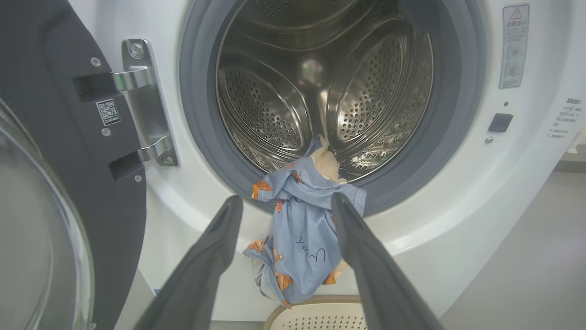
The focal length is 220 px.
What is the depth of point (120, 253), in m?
0.223
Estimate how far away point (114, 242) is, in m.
0.214
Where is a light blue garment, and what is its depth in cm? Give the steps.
Location: (304, 239)
Opposite edges: (264, 178), (337, 265)
Span in the image = sqrt((337 - 264)^2 + (265 - 178)^2) = 114 px
Physical span ≈ 15.3 cm
Distance from the camera = focal length * physical span / span in the image = 220 * 15.3 / 114 = 29.5 cm
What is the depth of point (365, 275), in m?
0.070
